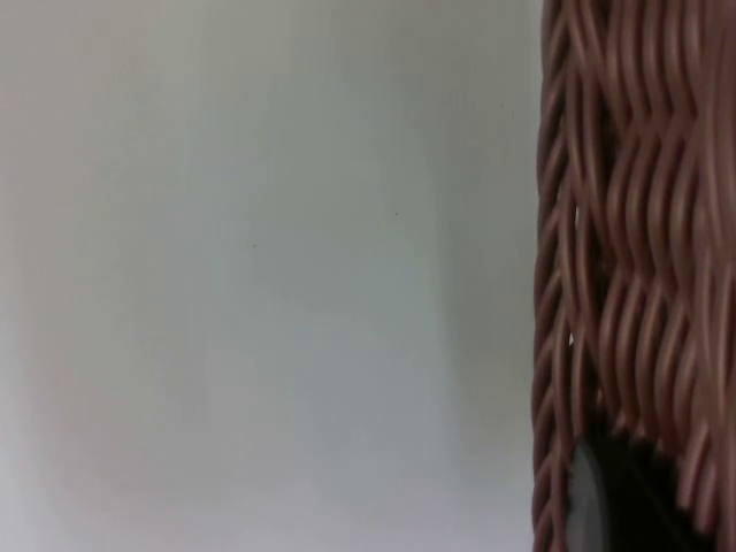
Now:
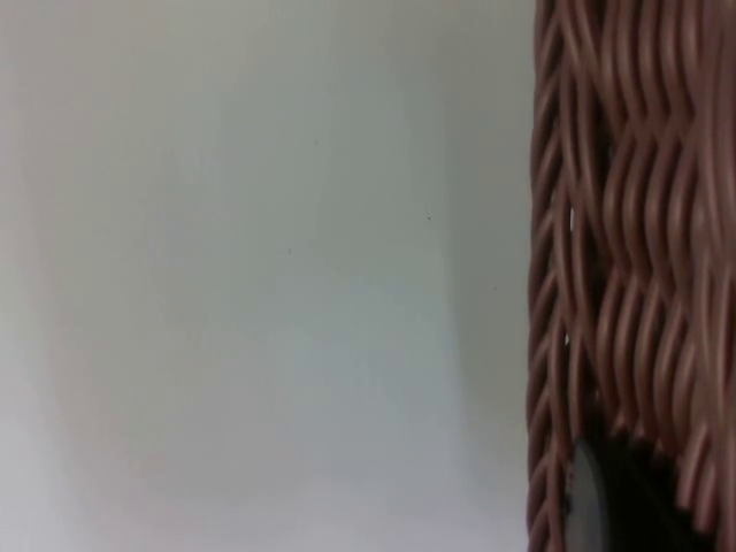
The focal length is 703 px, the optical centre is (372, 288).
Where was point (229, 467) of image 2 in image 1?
[192, 464]
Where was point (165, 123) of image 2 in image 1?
[126, 112]
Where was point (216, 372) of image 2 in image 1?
[179, 367]
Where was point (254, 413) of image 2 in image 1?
[218, 409]
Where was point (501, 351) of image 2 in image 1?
[469, 346]
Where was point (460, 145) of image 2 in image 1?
[429, 140]
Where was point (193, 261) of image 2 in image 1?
[156, 254]
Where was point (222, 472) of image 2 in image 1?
[184, 468]
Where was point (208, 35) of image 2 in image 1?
[172, 23]
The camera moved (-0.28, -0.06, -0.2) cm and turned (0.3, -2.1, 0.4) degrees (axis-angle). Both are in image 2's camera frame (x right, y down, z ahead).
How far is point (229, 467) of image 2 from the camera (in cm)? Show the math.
In image 1: (192, 464)
Lens distortion: small
Corrected for the turn = (192, 464) rotated by (-0.3, 2.1, -0.4) degrees = (220, 468)
Disparity in x = 220 - 229 = -9 px, too small to triangulate
Depth ≈ 25.8 cm
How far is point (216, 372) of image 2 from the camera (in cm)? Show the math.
In image 1: (179, 367)
Lens distortion: small
Corrected for the turn = (179, 367) rotated by (-0.3, 2.1, -0.4) degrees = (207, 371)
Disparity in x = 207 - 216 = -9 px, too small to triangulate
Depth ≈ 25.4 cm
